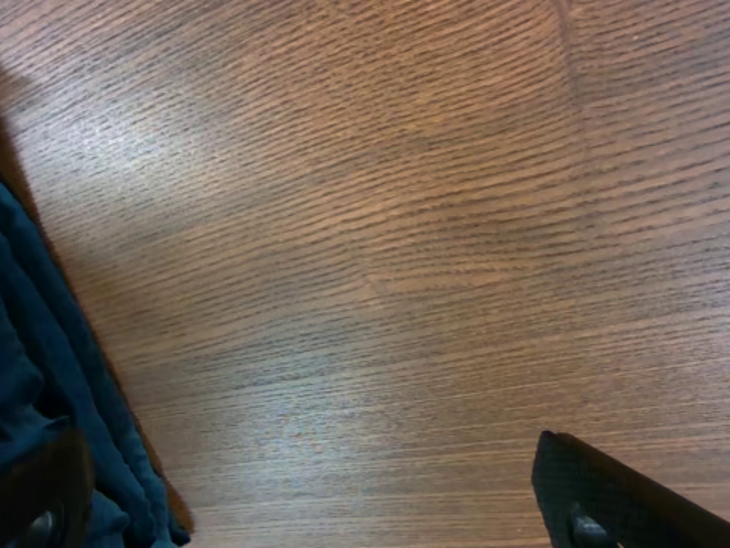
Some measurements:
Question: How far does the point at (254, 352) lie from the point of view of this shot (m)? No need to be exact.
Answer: 0.20 m

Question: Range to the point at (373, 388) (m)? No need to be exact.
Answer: 0.20 m

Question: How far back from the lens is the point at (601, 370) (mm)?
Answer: 178 mm

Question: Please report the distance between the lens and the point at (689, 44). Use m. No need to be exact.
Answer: 0.14 m

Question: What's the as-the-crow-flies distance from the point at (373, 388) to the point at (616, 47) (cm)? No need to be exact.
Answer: 14 cm

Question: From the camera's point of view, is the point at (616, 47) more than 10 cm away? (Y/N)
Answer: Y

